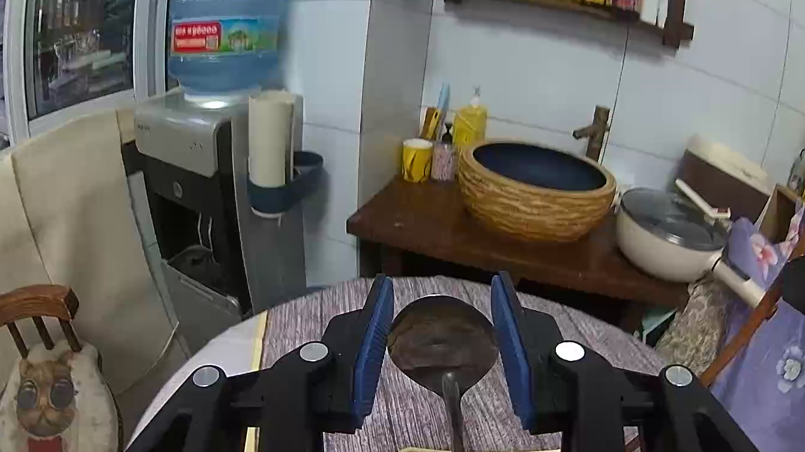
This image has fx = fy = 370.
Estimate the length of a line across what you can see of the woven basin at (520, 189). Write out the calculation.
Physical span ≈ 34.4 cm
Edge pixels: (458, 175), (609, 209)
Span in the image = √((609 − 458)² + (209 − 175)²) = 155 px
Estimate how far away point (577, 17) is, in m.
0.93
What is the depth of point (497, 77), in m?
1.05
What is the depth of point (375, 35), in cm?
74.0
